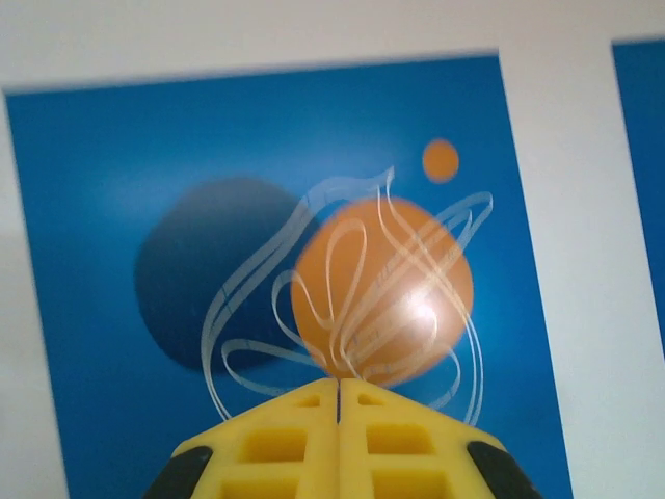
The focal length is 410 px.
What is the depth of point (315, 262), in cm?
34.1
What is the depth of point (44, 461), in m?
0.299
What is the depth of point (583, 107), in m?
0.393
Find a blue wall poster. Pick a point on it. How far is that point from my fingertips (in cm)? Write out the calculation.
Where the fingertips would meet: pixel (339, 401), depth: about 9.4 cm
Blue wall poster: pixel (245, 238), depth: about 33.1 cm
Forward = object depth - fingertip depth = 33.1 - 9.4 = 23.7 cm
Right of the fingertips: about -7.2 cm
Down from the fingertips: about -4.3 cm
Straight-line distance = sqrt(forward^2 + right^2 + down^2) = sqrt(23.7^2 + (-7.2)^2 + (-4.3)^2) = 25.1 cm
